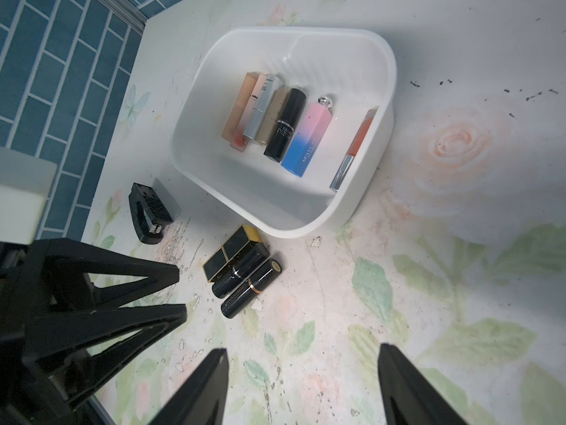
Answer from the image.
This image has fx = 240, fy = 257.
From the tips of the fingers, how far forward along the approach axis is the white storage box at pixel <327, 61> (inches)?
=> 8.3 inches
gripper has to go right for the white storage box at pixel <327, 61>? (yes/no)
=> Yes
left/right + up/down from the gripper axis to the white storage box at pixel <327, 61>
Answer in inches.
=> 1.1 inches to the right / 4.5 inches up
